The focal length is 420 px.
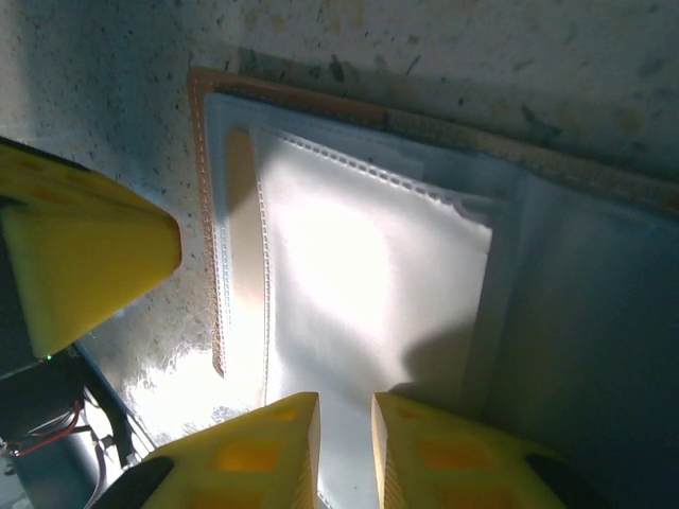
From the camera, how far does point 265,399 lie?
13.6 cm

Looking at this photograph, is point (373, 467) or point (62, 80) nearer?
point (373, 467)

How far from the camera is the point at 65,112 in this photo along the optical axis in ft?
0.637

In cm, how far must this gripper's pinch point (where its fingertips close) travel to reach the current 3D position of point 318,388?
1.9

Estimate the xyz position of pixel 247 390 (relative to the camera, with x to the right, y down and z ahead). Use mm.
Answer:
(-33, 47, 146)

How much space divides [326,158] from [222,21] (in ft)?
0.158

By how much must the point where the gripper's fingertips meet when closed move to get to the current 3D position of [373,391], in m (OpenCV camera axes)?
(0.006, -0.004, 0.003)

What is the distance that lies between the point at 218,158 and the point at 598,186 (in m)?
0.087

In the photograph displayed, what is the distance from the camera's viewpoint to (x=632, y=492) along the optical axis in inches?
2.51

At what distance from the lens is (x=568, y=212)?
5.7 cm

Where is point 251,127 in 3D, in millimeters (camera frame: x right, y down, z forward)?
(-21, -30, 96)

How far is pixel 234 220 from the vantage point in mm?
113

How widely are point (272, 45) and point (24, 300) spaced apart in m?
0.075

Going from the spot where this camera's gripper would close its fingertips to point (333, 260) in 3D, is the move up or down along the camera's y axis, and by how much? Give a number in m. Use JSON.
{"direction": "up", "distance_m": 0.034}

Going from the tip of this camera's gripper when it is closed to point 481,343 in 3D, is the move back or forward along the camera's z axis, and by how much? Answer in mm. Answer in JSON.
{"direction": "back", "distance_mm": 21}

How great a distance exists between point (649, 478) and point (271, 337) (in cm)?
8.8

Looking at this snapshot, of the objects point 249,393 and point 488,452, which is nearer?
point 488,452

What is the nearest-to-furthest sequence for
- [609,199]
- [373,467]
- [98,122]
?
[609,199]
[373,467]
[98,122]

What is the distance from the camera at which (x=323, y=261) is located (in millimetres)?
93

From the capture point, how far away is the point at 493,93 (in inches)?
2.47

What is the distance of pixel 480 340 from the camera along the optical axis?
0.072 m

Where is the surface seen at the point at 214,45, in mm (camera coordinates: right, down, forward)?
(-32, -54, 104)

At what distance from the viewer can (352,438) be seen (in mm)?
107

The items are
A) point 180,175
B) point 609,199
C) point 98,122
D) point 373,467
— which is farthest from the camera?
point 98,122

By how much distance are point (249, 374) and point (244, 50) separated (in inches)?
3.84

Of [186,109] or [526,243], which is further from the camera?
[186,109]

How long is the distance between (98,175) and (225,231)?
4.0 cm
